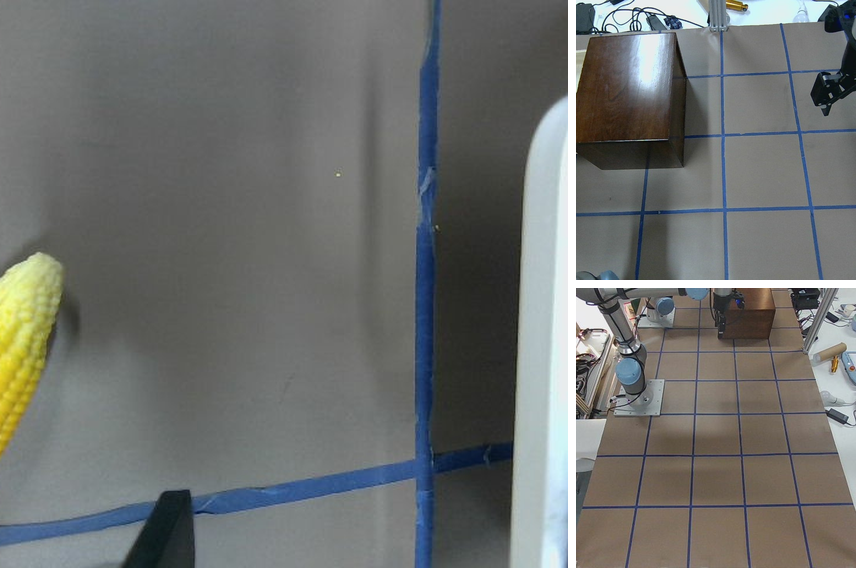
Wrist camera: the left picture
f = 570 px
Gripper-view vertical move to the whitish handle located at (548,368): Up
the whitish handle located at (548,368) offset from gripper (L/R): 4.0 centimetres to the right
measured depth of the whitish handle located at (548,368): 13.0 centimetres
